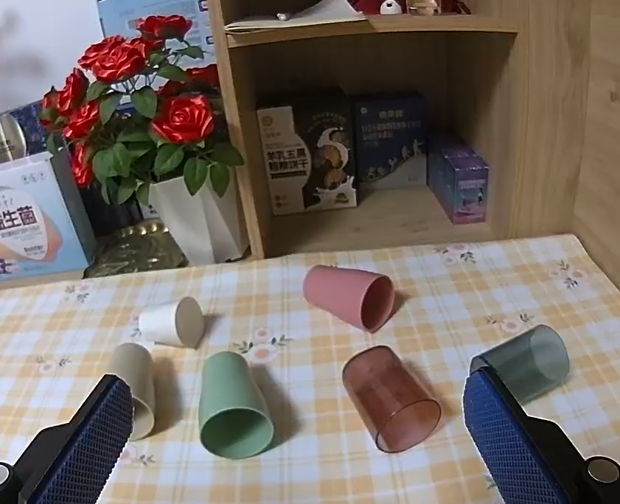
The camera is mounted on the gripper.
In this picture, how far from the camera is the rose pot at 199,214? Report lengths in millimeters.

697

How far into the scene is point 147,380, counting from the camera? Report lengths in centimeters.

46.2

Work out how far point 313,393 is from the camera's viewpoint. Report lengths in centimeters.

48.7

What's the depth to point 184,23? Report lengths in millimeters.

587

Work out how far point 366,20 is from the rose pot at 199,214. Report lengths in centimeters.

38.2

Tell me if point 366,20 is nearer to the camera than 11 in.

Nope

